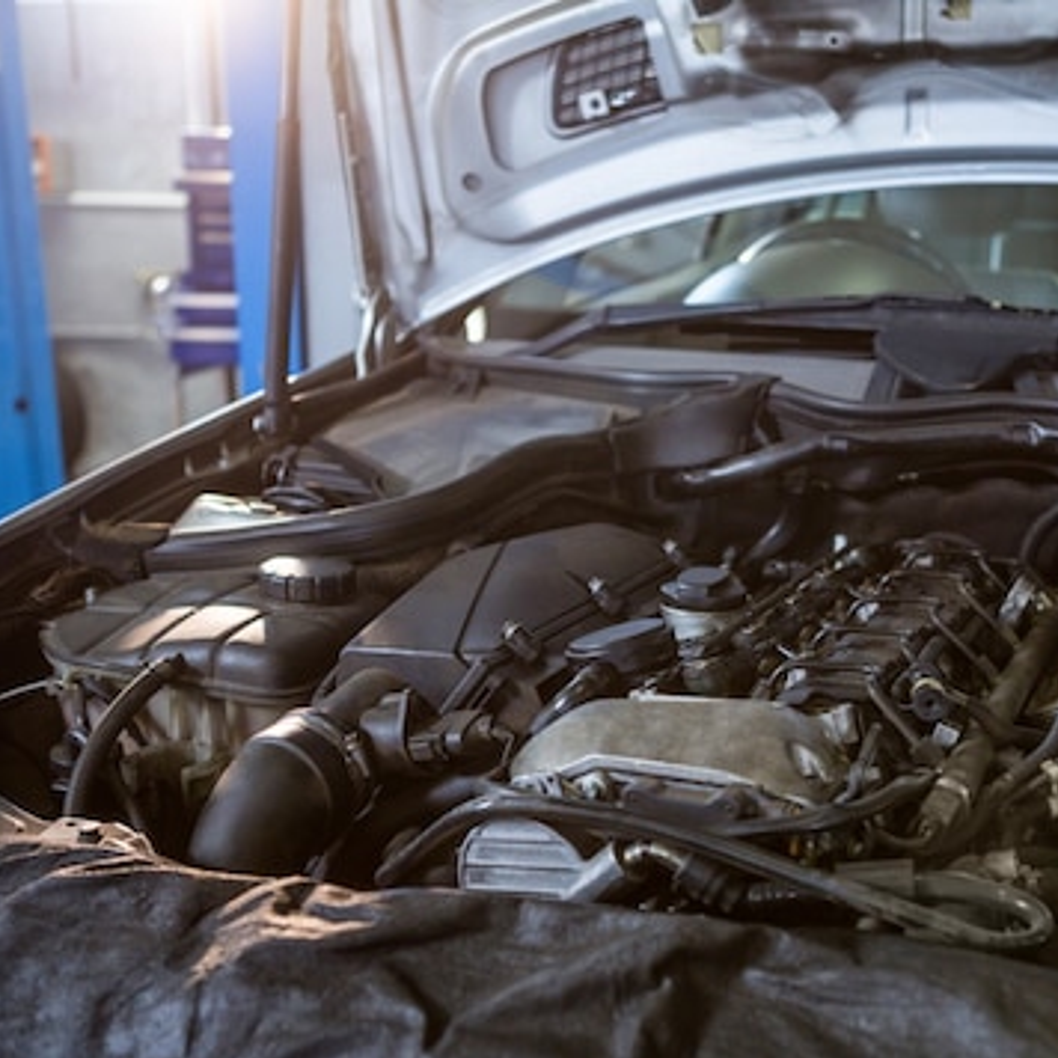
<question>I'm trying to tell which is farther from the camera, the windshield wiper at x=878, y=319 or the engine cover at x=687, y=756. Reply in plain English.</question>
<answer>The windshield wiper is more distant.</answer>
